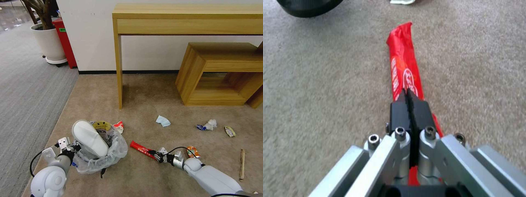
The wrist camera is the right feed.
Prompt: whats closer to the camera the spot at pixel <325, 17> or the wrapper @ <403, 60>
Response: the wrapper @ <403, 60>

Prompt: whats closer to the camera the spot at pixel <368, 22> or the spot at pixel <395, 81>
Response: the spot at pixel <395, 81>

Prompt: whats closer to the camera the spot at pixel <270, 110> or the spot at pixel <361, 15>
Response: the spot at pixel <270, 110>

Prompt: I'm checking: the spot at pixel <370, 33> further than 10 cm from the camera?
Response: yes

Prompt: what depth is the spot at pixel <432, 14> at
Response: 31.2 cm

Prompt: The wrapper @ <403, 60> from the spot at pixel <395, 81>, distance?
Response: 2.7 cm

